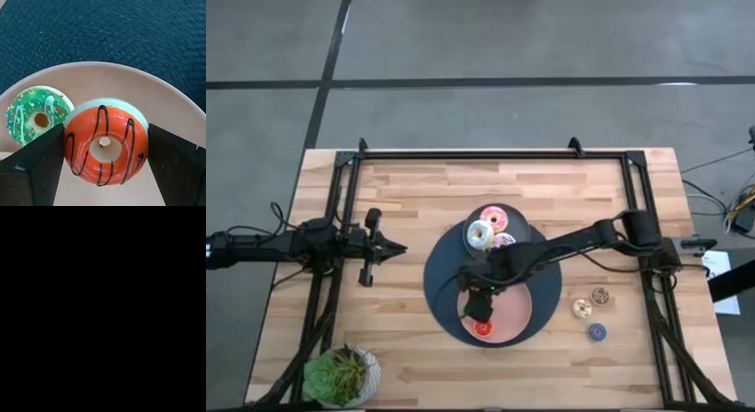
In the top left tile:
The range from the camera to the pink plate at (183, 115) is 0.123 m.
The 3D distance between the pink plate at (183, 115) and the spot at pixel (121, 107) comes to 0.053 m.
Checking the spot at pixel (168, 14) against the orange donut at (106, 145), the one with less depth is the orange donut at (106, 145).
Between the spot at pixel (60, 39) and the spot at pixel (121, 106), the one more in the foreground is the spot at pixel (121, 106).
